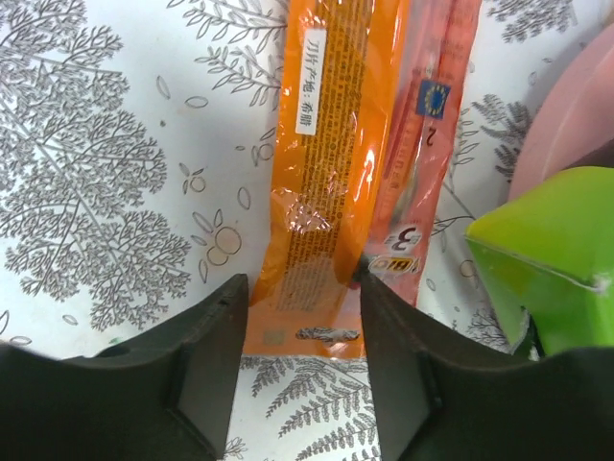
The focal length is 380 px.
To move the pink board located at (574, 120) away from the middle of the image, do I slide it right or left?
right

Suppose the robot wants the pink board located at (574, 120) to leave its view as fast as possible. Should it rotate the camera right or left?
left

